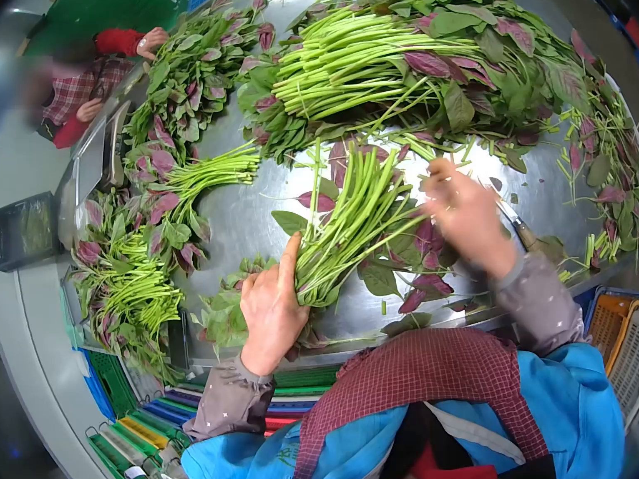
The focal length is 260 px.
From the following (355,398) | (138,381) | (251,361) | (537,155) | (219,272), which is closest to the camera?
(355,398)

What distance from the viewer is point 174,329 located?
686 mm

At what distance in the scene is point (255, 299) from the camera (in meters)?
0.294

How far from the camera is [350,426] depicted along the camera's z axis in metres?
0.194

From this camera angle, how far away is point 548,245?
0.313 meters

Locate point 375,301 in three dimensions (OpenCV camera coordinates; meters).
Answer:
(0.098, 0.109, 0.434)

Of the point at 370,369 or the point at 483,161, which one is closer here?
the point at 370,369

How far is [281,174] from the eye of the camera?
1.577ft

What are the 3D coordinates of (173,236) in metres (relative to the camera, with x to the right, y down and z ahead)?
(-0.324, -0.009, 0.504)

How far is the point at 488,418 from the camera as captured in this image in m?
0.135

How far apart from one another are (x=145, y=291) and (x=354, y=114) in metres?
0.648

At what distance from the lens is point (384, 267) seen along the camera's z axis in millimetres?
425

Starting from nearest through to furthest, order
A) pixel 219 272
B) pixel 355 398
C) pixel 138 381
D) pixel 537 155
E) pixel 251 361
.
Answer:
pixel 355 398, pixel 251 361, pixel 537 155, pixel 219 272, pixel 138 381

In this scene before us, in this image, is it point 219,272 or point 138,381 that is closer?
point 219,272

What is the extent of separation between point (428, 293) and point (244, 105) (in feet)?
1.491

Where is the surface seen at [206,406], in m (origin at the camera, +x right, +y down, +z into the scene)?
(-0.139, 0.206, 0.244)

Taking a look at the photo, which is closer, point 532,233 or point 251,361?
point 251,361

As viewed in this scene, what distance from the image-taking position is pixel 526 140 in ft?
1.051

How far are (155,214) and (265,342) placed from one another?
0.436 m

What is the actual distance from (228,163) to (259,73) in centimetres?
19.9

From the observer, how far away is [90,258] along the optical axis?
19.92 inches

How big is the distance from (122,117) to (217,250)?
62.7 cm

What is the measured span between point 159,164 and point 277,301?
0.479 m
